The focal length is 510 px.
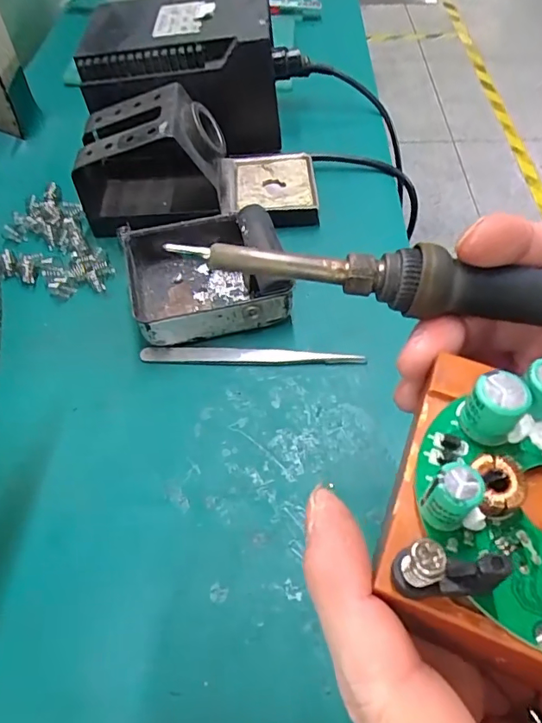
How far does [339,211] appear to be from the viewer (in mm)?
433

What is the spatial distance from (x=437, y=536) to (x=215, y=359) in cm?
19.9

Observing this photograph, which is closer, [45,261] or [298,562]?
[298,562]

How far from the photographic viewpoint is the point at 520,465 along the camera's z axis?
12.5cm

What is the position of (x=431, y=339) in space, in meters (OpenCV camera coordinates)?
(0.048, -0.007, 0.152)

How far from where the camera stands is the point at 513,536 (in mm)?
114

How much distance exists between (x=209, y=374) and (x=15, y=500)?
0.377 feet

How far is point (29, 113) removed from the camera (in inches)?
16.51

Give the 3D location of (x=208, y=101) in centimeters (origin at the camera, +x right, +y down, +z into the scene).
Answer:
(-4.7, -19.4, 38.1)

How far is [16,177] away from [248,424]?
0.293 m

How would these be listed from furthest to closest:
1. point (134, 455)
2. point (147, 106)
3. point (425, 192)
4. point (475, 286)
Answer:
point (425, 192) → point (147, 106) → point (134, 455) → point (475, 286)

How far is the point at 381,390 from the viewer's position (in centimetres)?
28.5

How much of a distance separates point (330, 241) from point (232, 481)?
271 mm

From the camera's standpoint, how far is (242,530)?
0.783ft

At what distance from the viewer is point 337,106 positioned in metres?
0.444

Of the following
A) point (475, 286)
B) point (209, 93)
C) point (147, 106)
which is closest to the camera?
point (475, 286)

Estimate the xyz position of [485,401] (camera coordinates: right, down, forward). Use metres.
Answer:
(0.050, 0.009, 0.120)

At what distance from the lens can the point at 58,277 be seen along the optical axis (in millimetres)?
333

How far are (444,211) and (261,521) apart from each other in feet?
4.754

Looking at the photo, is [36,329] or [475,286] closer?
[475,286]

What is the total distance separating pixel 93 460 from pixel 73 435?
21 mm

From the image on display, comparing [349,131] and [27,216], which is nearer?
[27,216]

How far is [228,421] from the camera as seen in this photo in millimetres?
273
